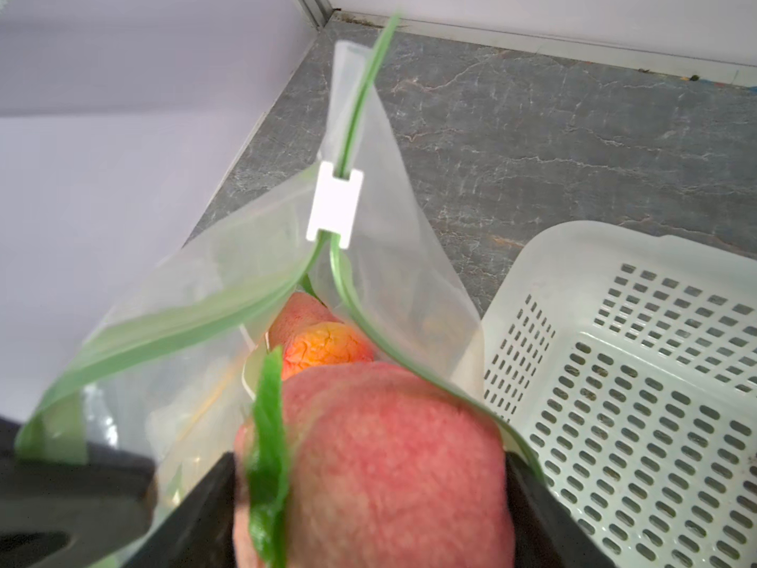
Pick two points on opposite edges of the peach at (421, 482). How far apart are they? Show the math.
Physical size ≈ 4.5 cm
Edges: (290, 482), (504, 482)
Size in pixels = 504 − 290 = 214 px
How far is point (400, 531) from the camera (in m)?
0.063
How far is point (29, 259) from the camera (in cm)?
46.7
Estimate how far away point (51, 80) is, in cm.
41.3
